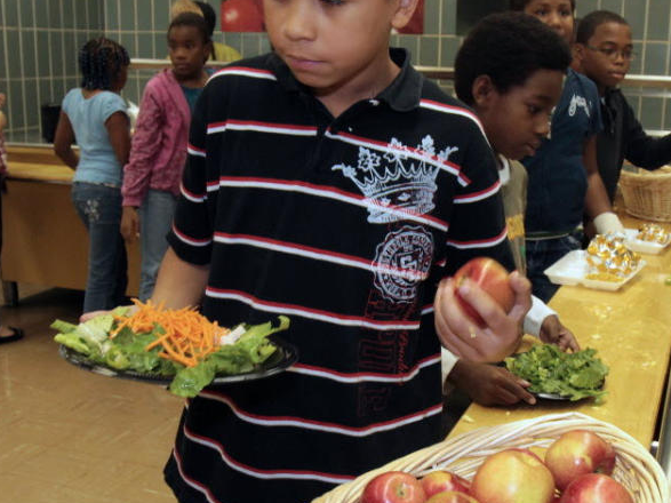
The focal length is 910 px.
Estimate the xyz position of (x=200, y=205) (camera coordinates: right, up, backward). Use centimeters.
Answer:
(-24, 8, -160)

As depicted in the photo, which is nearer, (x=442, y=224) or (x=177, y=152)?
(x=442, y=224)

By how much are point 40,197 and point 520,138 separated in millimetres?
4119

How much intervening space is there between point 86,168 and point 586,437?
14.0ft

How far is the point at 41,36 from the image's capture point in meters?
7.66

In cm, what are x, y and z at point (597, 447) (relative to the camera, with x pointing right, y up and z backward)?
(35, -26, -122)

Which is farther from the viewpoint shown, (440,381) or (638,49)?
(638,49)

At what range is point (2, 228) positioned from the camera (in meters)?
5.94

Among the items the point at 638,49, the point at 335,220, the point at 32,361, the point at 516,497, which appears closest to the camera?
the point at 516,497

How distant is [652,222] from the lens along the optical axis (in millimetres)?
4545

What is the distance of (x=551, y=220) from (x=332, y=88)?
2.08 m

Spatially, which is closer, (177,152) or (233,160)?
(233,160)

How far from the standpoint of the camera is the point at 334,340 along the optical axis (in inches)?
57.6

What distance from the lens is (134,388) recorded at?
4.73m

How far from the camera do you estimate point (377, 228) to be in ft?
4.79

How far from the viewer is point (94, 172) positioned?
502 cm

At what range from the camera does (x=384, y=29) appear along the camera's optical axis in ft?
4.63

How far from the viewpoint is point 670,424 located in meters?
2.23

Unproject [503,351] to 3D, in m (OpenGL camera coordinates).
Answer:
(0.24, -0.14, -1.32)

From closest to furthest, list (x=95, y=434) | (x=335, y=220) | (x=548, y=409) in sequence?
(x=335, y=220), (x=548, y=409), (x=95, y=434)

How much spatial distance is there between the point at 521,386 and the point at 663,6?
5921 mm

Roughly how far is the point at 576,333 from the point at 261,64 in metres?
1.62

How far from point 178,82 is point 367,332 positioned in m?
3.47
